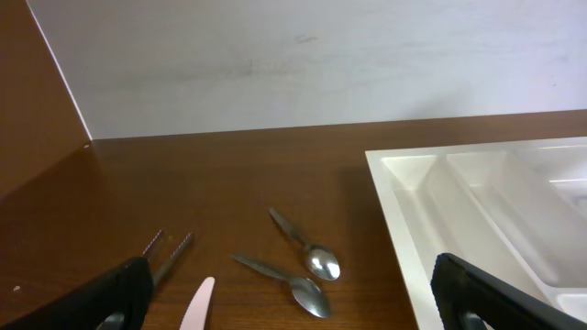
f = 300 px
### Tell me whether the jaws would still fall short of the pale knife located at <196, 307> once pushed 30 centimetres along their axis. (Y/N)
N

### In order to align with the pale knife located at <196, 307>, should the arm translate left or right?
Left

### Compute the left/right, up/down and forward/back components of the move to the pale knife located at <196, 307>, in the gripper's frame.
9.0 centimetres left, then 16.5 centimetres down, then 11.7 centimetres forward

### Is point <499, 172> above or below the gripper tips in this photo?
Above

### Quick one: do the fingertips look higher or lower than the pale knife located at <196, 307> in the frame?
Higher

